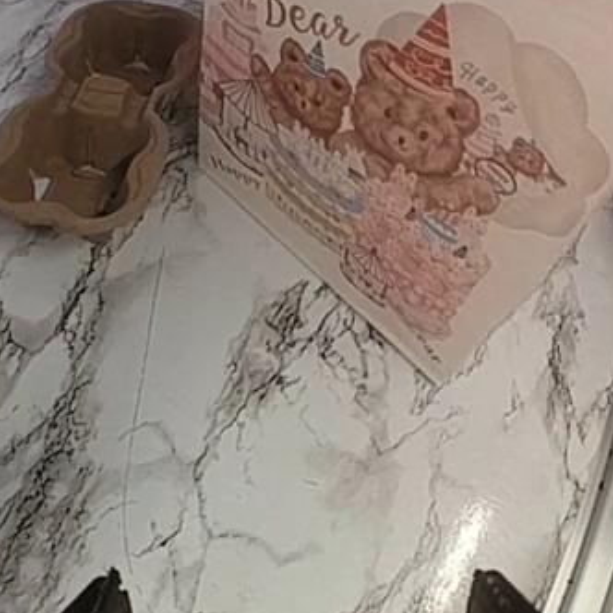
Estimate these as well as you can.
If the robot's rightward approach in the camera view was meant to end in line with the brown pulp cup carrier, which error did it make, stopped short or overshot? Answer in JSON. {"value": "overshot"}
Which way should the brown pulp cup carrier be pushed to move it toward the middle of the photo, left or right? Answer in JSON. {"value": "right"}
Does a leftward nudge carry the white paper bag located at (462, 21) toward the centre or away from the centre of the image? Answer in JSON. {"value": "toward the centre"}
